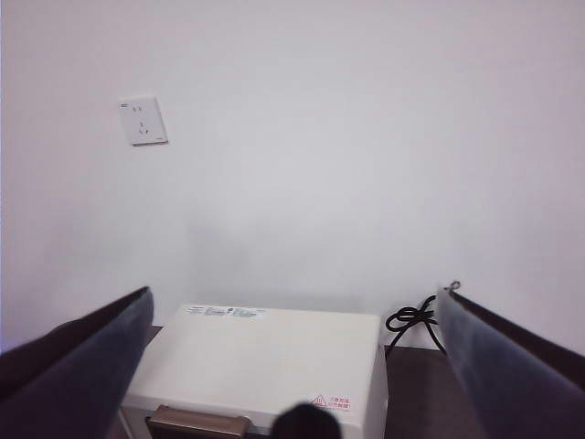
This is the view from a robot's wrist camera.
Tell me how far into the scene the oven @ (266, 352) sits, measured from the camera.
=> 0.609 metres
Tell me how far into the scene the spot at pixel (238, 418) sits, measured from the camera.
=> 0.525 metres
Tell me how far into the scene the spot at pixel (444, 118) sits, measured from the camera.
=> 0.680 metres
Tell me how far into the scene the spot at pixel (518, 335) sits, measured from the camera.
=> 0.084 metres
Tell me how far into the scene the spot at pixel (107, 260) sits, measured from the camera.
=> 1.007 metres
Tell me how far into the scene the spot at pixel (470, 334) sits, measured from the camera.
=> 0.096 metres
